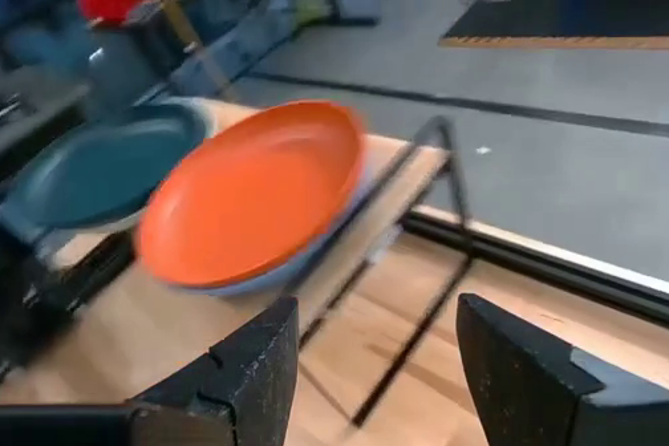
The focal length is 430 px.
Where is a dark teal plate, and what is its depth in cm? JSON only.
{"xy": [86, 185], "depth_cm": 44.4}
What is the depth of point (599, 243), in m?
1.372
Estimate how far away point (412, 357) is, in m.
0.402
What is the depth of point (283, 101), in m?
2.703
